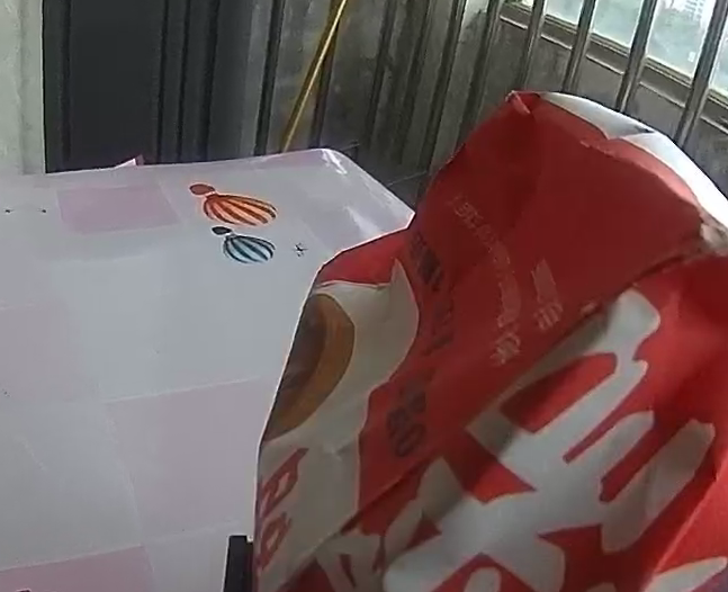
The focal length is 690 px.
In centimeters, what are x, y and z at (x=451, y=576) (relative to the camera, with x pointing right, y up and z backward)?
(0.9, -2.7, -6.2)

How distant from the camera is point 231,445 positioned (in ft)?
1.11

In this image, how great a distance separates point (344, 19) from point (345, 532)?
176.8cm

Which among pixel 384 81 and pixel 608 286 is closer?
pixel 608 286

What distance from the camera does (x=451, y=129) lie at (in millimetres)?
1620

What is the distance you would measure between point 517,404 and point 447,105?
5.372 feet

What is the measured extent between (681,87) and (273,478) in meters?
1.15

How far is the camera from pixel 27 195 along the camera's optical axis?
54.0 cm

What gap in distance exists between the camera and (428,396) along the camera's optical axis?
7.8 cm

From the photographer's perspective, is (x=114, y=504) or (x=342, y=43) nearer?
(x=114, y=504)

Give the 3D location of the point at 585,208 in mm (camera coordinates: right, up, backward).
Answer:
(26, 11, -77)

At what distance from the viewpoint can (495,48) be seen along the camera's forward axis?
1450 millimetres

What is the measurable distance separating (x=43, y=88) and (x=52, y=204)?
48.7 centimetres

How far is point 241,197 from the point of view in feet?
1.95

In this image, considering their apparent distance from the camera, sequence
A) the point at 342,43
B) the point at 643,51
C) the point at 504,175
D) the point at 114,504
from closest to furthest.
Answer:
the point at 504,175, the point at 114,504, the point at 643,51, the point at 342,43

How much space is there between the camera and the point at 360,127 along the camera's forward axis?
186.1cm

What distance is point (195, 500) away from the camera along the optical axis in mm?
303

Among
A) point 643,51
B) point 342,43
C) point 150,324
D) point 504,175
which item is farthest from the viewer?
point 342,43

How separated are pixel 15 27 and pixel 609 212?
3.088 feet

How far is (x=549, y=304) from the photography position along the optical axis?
7.2 cm

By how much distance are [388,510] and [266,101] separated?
1.69 meters

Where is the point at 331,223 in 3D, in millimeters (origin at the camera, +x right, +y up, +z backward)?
(-27, 61, -579)

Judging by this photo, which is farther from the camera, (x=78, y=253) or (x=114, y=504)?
(x=78, y=253)
